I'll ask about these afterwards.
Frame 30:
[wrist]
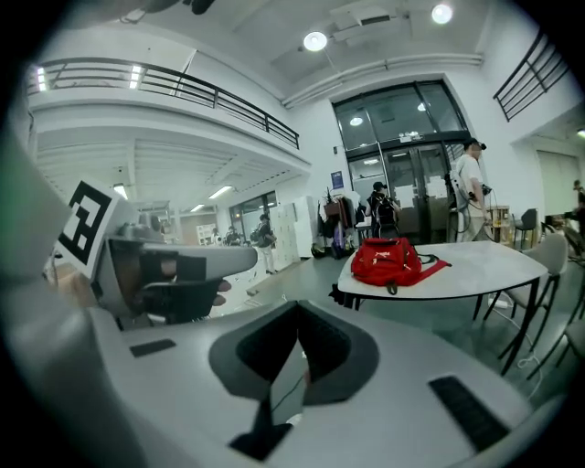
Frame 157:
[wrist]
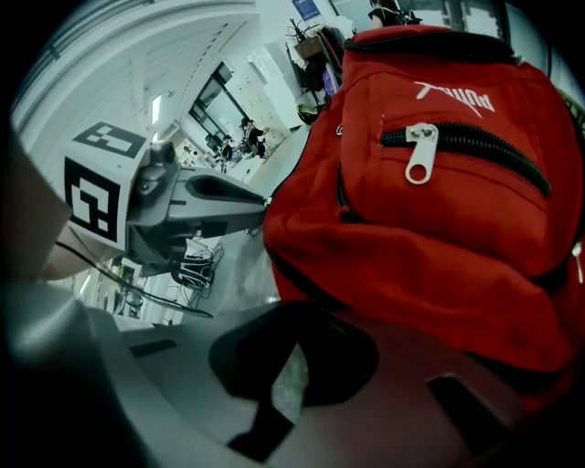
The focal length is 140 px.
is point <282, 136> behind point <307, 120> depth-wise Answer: Yes.
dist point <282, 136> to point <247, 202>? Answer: About 329 centimeters.
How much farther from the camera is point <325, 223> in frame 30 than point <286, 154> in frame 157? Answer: 121 centimeters.
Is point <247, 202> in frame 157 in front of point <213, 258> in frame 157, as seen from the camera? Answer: Yes.
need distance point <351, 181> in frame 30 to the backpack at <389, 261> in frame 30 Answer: About 334 centimeters.
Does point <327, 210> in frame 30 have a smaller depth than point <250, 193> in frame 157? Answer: No.
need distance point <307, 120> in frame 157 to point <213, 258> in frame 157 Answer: About 268 centimeters.
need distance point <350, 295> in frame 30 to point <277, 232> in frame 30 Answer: About 367 centimeters.
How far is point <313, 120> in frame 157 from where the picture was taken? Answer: About 206 centimeters.
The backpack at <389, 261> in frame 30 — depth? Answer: About 62 centimeters.
